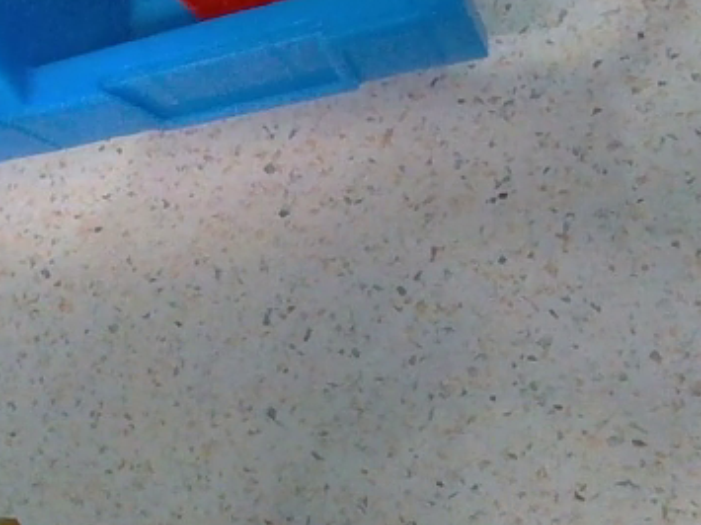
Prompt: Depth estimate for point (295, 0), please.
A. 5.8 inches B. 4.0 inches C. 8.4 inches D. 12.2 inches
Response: C

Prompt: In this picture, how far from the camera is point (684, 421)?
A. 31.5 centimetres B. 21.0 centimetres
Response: B

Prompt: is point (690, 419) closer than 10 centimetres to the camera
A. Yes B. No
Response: B

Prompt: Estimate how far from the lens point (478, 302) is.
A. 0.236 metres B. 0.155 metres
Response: A

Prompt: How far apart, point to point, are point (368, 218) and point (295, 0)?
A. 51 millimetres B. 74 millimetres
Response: B

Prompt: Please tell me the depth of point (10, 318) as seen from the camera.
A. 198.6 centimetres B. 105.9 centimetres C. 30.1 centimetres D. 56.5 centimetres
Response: C

